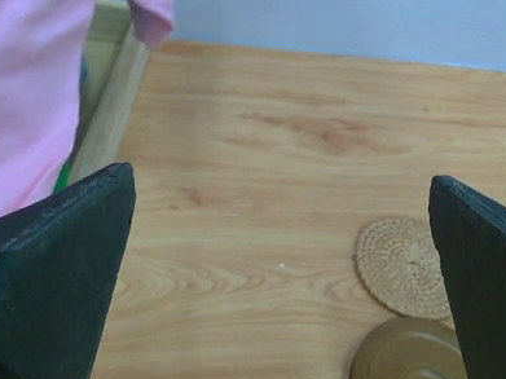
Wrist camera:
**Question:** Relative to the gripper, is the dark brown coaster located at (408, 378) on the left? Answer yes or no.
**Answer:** No.

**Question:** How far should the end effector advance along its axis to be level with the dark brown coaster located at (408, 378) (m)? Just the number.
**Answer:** 0.005

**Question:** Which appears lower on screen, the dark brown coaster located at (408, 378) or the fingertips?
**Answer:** The dark brown coaster located at (408, 378).

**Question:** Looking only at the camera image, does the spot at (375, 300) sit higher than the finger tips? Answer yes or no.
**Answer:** No.

